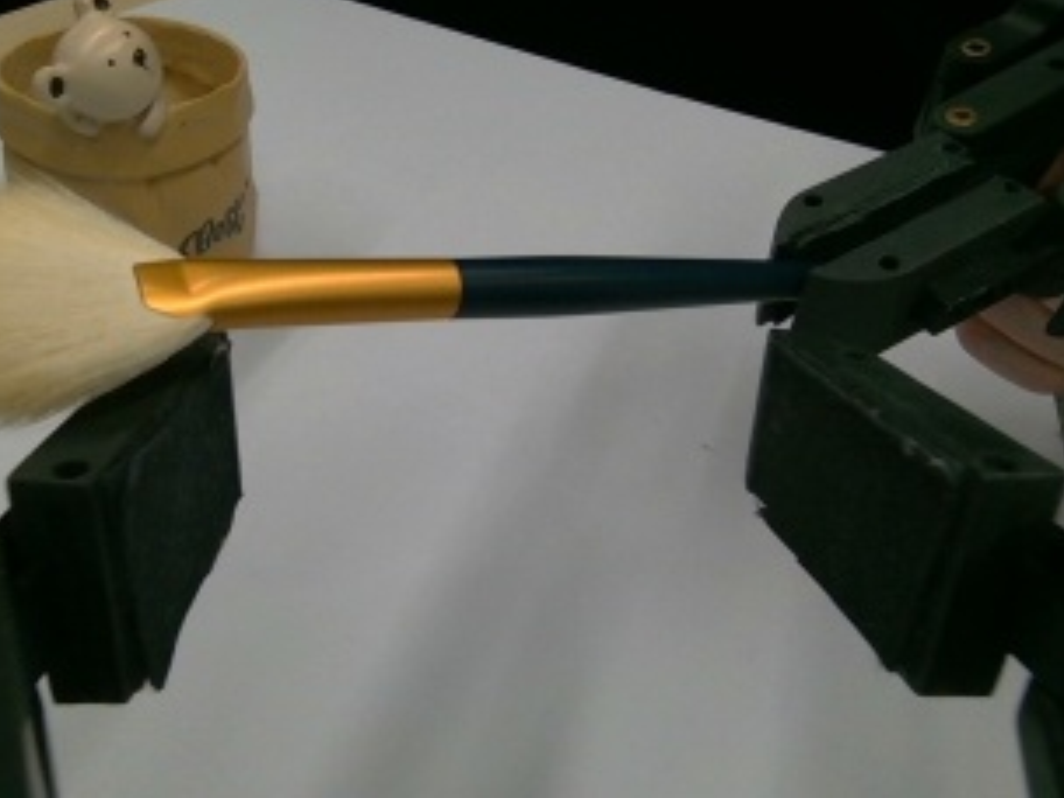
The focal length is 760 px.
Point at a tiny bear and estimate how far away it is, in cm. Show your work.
Location: (99, 82)
Edge pixels: (80, 134), (137, 25)
Size in pixels = sqrt((137 - 80)^2 + (134 - 25)^2) = 123 px
Actual size: about 3.3 cm
Distance from the camera = focal length * actual size / size in pixels = 760 * 3.3 / 123 = 20.4 cm
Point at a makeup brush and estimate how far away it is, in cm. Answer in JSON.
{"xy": [36, 302], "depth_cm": 7.1}
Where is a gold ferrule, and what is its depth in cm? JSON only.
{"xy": [239, 292], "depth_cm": 7.7}
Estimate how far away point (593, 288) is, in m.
0.10
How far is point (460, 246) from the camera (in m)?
0.32
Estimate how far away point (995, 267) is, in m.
0.13
